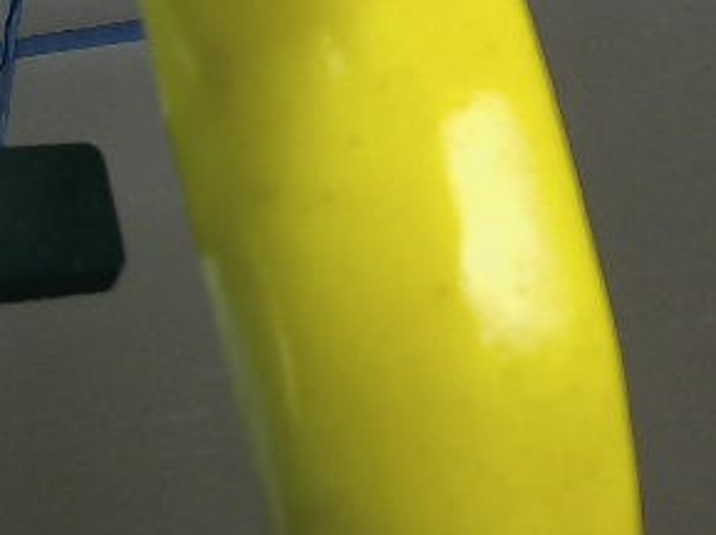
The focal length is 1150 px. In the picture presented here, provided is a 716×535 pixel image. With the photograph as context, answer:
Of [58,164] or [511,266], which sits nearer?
[511,266]

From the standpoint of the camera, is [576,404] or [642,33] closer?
[576,404]

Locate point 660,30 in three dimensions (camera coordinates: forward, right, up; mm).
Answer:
(380, 101, 79)

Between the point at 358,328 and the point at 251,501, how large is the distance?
33.7 cm

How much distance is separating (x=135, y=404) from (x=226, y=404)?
0.150 ft

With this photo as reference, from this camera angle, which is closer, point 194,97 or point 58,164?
point 194,97

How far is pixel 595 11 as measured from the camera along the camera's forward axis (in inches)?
15.42

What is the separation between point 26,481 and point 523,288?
1.378 ft

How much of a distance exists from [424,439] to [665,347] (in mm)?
273

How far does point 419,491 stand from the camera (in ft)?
0.365

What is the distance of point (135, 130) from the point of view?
489 millimetres

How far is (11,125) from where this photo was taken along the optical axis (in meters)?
0.527

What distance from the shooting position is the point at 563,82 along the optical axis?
0.395m

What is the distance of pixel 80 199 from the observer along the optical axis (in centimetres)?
18.0

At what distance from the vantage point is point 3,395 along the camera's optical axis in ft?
1.657

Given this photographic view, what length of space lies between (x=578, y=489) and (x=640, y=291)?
0.269m

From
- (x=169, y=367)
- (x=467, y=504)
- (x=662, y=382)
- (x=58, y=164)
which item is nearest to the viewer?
(x=467, y=504)

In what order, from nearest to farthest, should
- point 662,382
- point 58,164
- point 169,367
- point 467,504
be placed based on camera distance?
point 467,504, point 58,164, point 662,382, point 169,367

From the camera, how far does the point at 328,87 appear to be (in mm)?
112

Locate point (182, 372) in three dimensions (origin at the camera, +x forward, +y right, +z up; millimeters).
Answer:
(459, -70, -42)

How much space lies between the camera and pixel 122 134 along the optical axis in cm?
49.2

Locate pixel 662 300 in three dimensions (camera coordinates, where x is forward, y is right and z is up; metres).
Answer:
(0.369, 0.096, -0.010)
